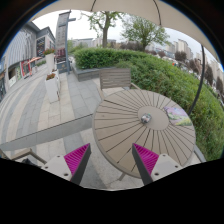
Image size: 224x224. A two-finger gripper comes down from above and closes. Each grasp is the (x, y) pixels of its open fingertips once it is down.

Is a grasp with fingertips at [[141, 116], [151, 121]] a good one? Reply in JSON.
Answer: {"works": true}

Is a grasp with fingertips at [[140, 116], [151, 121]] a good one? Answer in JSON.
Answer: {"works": true}

